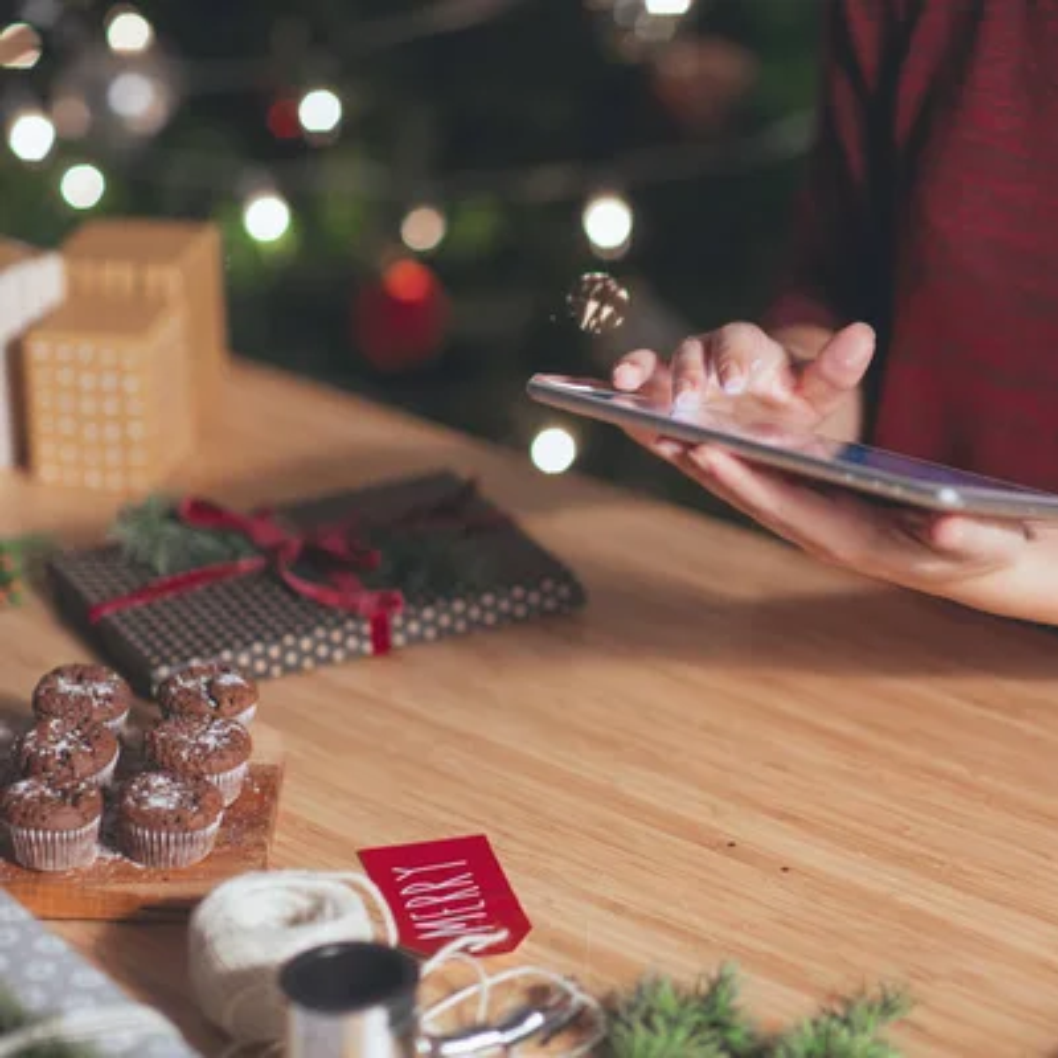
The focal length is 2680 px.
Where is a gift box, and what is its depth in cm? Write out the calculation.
Location: (305, 577)
Edge pixels: (56, 599), (559, 562)
Size in the image = √((559 - 56)² + (599 - 562)²) = 504 px
Real size ≈ 24.0 cm
Depth = focal length × real size / size in the image = 2680 × 24.0 / 504 = 127.6 cm
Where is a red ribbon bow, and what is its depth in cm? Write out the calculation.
Location: (284, 564)
Edge pixels: (93, 607), (400, 593)
Size in the image = √((400 - 93)² + (607 - 593)²) = 307 px
Real size ≈ 14.6 cm
Depth = focal length × real size / size in the image = 2680 × 14.6 / 307 = 127.5 cm
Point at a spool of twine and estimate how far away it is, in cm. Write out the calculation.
Location: (268, 942)
Edge pixels: (197, 1001), (361, 876)
Size in the image = √((361 - 197)² + (1001 - 876)²) = 206 px
Real size ≈ 7.6 cm
Depth = focal length × real size / size in the image = 2680 × 7.6 / 206 = 98.9 cm
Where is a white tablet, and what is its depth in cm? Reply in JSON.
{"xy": [810, 456], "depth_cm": 103.9}
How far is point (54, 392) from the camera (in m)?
1.403
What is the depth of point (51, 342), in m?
1.396
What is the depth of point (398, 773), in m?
1.152
